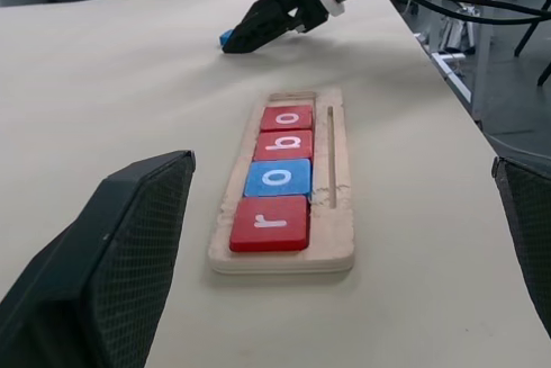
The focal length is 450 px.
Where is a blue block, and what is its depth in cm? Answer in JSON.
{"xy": [271, 178], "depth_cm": 21.7}
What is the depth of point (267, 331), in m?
0.15
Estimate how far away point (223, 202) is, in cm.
21.0
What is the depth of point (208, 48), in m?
0.44
